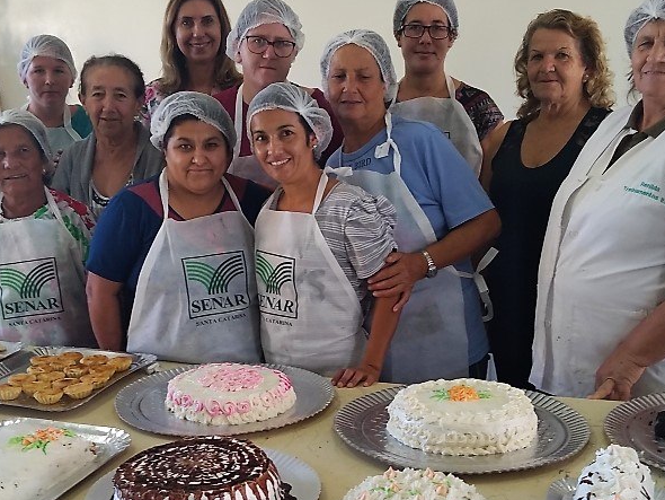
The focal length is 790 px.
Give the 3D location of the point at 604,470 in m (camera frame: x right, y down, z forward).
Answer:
(0.46, 0.37, 1.33)

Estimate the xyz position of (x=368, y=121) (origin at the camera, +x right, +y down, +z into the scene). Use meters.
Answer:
(0.11, -0.41, 2.59)

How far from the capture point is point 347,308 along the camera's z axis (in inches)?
91.1

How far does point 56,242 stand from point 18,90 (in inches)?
162

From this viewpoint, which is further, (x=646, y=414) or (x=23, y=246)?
(x=23, y=246)

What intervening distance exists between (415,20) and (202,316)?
1.42 metres

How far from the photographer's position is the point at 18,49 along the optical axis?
6.06 m

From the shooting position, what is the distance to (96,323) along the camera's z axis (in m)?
2.49

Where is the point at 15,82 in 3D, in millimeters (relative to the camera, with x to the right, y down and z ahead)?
(-2482, -1299, 6190)

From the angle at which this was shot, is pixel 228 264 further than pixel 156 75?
No

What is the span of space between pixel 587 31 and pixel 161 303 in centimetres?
175

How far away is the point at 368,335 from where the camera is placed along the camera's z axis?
2.37m

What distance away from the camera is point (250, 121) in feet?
7.91

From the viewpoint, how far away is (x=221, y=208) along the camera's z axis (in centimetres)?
246

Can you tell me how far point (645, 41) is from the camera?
227 cm

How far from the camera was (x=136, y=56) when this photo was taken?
5734mm

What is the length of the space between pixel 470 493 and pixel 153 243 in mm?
1372

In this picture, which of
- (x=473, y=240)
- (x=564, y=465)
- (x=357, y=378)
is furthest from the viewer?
(x=473, y=240)

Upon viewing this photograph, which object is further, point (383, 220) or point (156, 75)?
point (156, 75)

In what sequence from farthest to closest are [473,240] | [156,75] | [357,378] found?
[156,75]
[473,240]
[357,378]

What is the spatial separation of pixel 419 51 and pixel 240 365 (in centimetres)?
156

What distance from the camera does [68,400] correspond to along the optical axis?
1.93m

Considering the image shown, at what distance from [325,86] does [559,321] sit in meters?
1.06
